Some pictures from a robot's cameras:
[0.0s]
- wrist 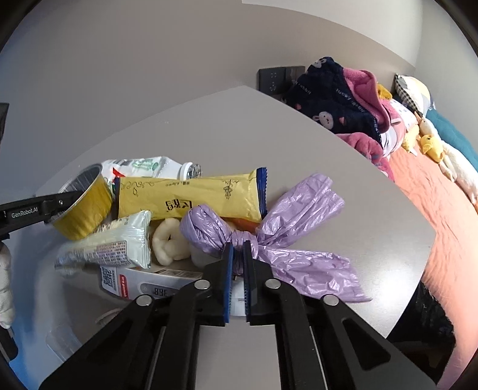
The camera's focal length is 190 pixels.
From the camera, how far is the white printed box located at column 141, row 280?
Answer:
About 11.6 centimeters from the camera.
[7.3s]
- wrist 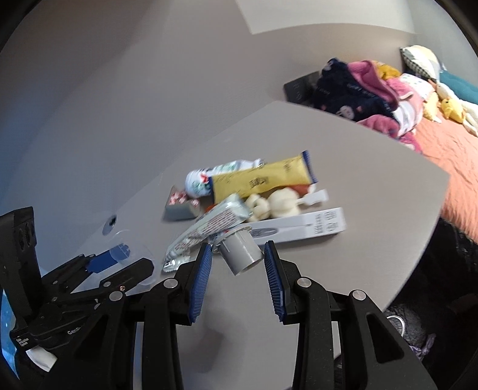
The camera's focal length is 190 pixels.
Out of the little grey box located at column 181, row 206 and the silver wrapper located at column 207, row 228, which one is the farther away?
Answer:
The little grey box is farther.
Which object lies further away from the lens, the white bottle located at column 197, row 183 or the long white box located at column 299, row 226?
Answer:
Looks like the white bottle.
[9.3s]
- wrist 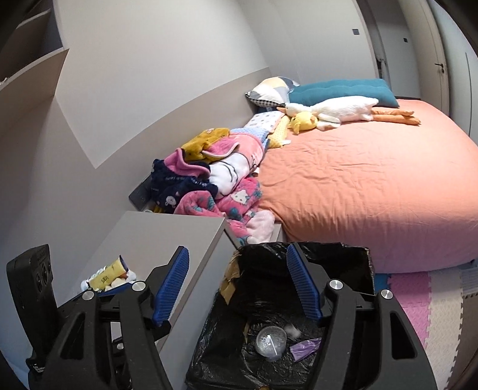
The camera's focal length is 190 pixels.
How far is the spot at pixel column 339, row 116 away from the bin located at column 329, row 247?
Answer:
I get 116.8 centimeters.
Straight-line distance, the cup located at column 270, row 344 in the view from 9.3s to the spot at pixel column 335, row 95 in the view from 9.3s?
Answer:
Roughly 170.9 centimeters in a straight line.
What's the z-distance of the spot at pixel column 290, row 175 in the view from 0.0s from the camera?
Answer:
Approximately 21.8 centimeters.
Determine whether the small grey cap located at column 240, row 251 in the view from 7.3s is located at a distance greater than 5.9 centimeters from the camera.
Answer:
yes
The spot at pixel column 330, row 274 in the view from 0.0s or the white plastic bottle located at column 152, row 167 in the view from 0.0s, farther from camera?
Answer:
The white plastic bottle located at column 152, row 167 in the view from 0.0s is further away.
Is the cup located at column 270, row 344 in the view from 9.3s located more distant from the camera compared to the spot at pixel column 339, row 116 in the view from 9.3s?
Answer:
no
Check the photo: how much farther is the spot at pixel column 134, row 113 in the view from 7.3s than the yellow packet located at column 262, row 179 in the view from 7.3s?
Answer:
Close to 10.5 centimeters.
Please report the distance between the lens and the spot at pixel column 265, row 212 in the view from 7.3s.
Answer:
23.6 centimeters or so.
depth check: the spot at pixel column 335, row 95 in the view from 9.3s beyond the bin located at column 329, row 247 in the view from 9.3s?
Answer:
yes
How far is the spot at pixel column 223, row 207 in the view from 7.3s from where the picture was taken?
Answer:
Around 22.8 centimeters.
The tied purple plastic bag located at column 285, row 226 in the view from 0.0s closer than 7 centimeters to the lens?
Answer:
no
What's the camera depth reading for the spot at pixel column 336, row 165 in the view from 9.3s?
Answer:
The camera is 84.5 centimeters from the spot at pixel column 336, row 165 in the view from 9.3s.
